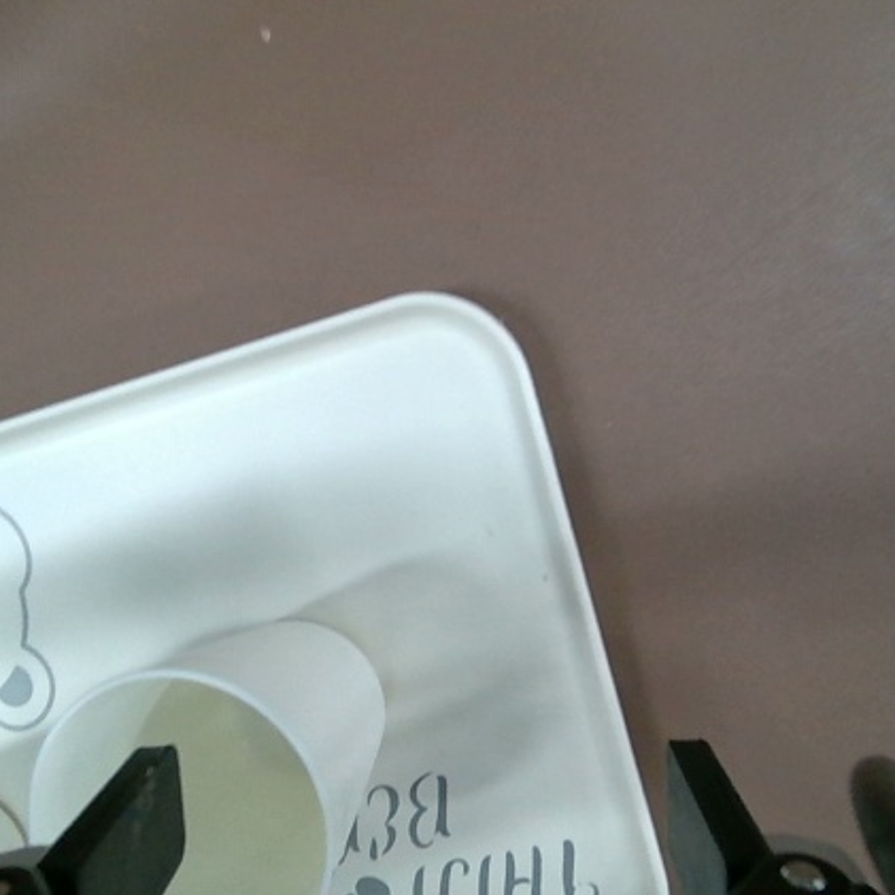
Which side of centre would the cup seen at 271,708 appear on in a copy of this photo wrongly mirrored left-to-right twice, right or left? Answer: left
To keep the cup seen at 271,708 in the shot while discarding one half, right or left, which half goes? Answer: right
